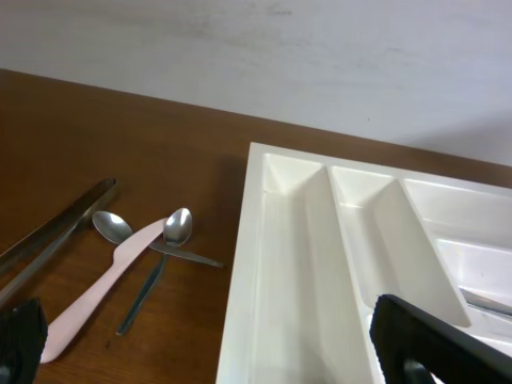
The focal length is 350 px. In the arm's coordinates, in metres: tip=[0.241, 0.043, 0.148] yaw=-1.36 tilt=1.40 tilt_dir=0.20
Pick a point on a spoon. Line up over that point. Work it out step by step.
Spoon: at (178, 224)
Where the gripper would land: below the picture
Offset right in the picture ≈ -0.015 m
Offset up in the picture ≈ 0.192 m
Picture right, in the arm's axes = (cos(yaw), sin(yaw)) = (cos(-1.36), sin(-1.36)) = (0.209, -0.978)
Picture up, in the arm's axes = (-sin(yaw), cos(yaw)) = (0.978, 0.209)
Move = offset right × picture right + offset up × picture up = -0.015 × (0.209, -0.978) + 0.192 × (0.978, 0.209) = (0.185, 0.055) m
Target = tip + move = (0.241, 0.043) + (0.185, 0.055) = (0.426, 0.098) m
Distance to move = √(0.185² + 0.055²) = 0.193 m
Lined up already (within 0.02 m)? 0.193 ≥ 0.02, so no
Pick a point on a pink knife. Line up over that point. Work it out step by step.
Pink knife: at (64, 326)
Where the gripper would land: below the picture
Offset right in the picture ≈ -0.089 m
Offset up in the picture ≈ 0.087 m
Picture right, in the arm's axes = (cos(yaw), sin(yaw)) = (cos(-1.36), sin(-1.36)) = (0.209, -0.978)
Picture up, in the arm's axes = (-sin(yaw), cos(yaw)) = (0.978, 0.209)
Move = offset right × picture right + offset up × picture up = -0.089 × (0.209, -0.978) + 0.087 × (0.978, 0.209) = (0.066, 0.105) m
Target = tip + move = (0.241, 0.043) + (0.066, 0.105) = (0.307, 0.148) m
Distance to move = √(0.066² + 0.105²) = 0.124 m
Lined up already (within 0.02 m)? 0.124 ≥ 0.02, so no
